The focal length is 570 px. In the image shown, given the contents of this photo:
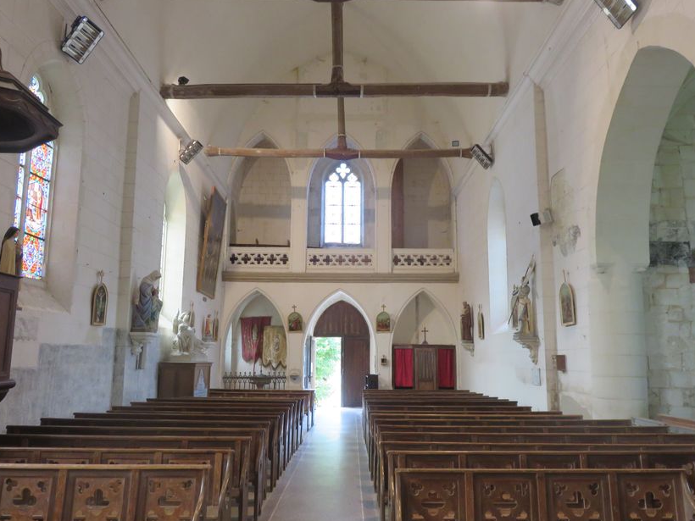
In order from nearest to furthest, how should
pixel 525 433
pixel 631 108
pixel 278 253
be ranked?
pixel 525 433, pixel 631 108, pixel 278 253

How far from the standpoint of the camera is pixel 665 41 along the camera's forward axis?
5551 millimetres

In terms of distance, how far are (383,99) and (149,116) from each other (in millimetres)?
8723

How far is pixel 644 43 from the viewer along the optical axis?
5.94 meters

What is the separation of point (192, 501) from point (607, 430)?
418cm

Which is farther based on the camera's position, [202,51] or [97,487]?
[202,51]

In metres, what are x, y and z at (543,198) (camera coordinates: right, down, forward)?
(3.08, -0.97, 8.85)

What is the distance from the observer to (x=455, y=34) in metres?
11.9

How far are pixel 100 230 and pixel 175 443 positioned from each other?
490 cm

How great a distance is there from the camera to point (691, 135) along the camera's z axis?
7.72m

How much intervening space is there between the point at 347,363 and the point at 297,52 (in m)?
9.38

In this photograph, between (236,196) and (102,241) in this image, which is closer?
(102,241)

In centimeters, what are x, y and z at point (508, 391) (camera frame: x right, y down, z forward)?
(312, 254, 1089)

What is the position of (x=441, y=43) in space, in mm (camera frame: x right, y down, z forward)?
(2091, -4840, 12652)

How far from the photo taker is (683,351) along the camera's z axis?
719 cm

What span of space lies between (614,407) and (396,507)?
4.87m

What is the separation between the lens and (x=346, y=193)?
17868 millimetres

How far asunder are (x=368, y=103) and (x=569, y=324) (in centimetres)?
1113

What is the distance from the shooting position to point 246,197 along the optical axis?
18194 millimetres

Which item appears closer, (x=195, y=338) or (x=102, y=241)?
(x=102, y=241)

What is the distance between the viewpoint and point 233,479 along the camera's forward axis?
4.44 meters

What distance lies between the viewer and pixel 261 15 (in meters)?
13.1

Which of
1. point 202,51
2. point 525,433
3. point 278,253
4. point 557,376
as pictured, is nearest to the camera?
point 525,433
